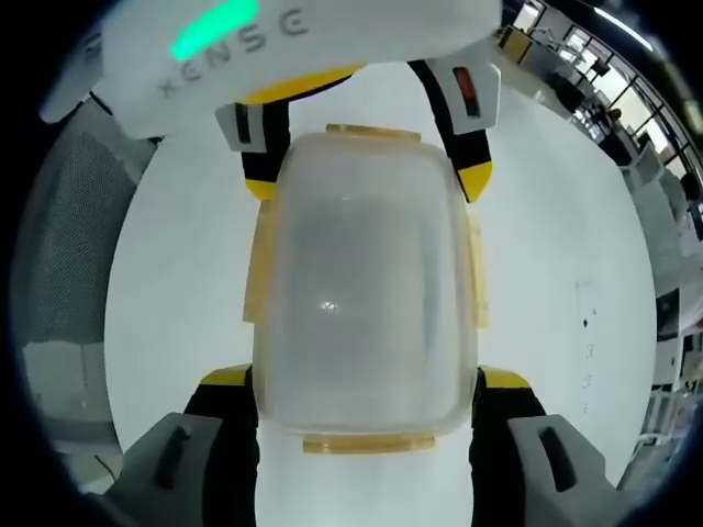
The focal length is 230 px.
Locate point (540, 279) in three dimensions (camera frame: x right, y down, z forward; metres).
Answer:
(0.194, 0.013, 0.194)

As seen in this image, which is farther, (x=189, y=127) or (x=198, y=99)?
(x=198, y=99)

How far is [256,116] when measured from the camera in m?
0.079

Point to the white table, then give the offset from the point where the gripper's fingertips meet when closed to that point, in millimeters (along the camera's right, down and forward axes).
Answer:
(176,286), offset (-177, -38, 35)

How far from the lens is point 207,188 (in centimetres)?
19.1

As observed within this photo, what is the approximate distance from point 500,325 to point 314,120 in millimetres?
286

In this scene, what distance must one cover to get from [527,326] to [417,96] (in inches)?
12.65

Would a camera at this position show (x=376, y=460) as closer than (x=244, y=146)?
No

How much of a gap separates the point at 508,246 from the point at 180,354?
323mm

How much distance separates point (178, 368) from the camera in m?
0.143

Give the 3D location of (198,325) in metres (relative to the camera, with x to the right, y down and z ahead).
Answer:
(-0.134, 0.049, 0.156)

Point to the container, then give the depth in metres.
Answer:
(363, 286), 0.137 metres

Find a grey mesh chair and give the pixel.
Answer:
[59, 273]

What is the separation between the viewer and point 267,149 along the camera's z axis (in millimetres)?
99

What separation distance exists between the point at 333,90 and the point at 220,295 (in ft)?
0.932

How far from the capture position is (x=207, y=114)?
226mm

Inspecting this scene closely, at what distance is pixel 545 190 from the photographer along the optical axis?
23.3cm

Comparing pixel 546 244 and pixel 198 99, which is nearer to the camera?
pixel 546 244

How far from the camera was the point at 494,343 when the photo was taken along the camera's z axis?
17.2 cm

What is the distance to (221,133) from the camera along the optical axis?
0.702ft
